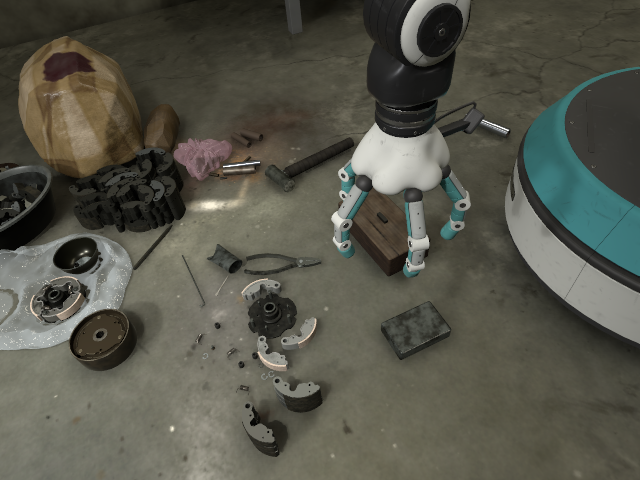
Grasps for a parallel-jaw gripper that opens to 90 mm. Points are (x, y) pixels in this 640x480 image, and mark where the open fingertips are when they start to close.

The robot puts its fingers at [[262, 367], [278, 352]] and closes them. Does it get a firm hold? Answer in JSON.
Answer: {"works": true}

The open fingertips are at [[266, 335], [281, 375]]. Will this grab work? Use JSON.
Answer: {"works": true}

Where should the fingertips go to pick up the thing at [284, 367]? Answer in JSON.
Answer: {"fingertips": [[259, 368], [279, 349]]}

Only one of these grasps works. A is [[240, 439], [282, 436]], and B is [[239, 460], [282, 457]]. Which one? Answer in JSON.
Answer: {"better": "A", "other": "slips"}

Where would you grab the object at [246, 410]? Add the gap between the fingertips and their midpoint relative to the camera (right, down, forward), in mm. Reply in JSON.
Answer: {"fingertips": [[244, 443], [269, 423]], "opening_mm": 48, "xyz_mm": [-99, 306, 702]}

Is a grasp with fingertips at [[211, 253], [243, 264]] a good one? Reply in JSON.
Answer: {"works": false, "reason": "blocked"}

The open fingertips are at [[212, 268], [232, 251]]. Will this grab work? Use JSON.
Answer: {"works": true}

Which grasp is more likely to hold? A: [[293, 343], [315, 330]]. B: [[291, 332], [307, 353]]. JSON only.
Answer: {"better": "B", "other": "too_narrow"}

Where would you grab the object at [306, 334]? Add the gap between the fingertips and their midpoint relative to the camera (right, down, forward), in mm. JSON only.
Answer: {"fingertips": [[295, 330], [311, 347]], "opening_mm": 48, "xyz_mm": [-32, 186, 835]}

